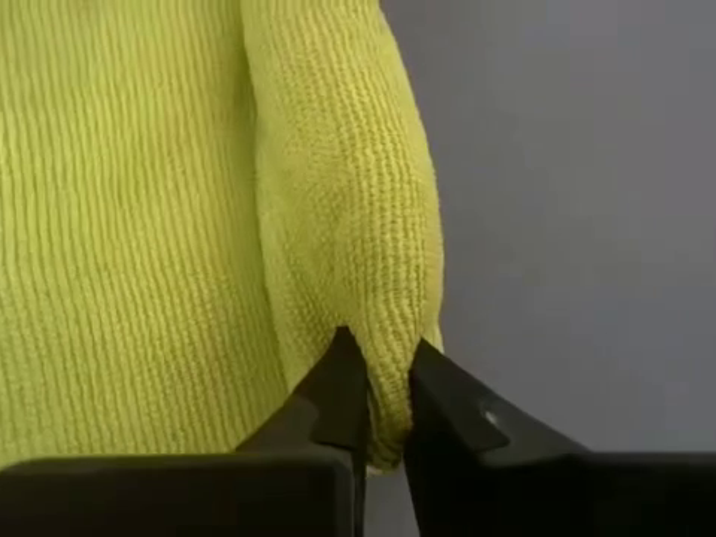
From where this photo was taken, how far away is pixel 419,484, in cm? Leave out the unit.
8.1
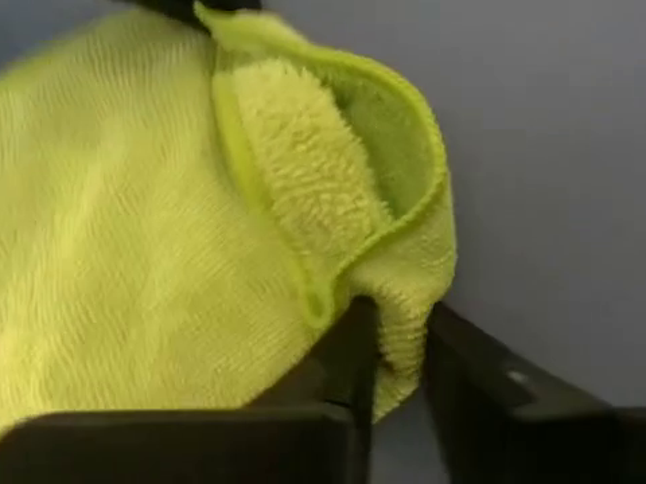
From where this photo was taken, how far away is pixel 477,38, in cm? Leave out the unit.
10.2
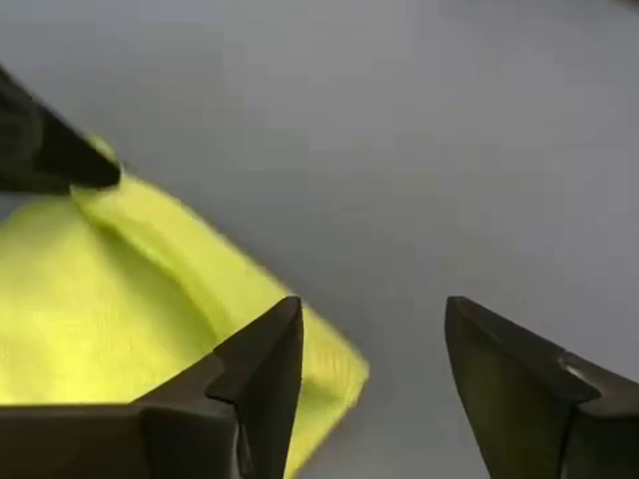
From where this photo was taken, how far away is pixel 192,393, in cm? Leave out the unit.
6.1
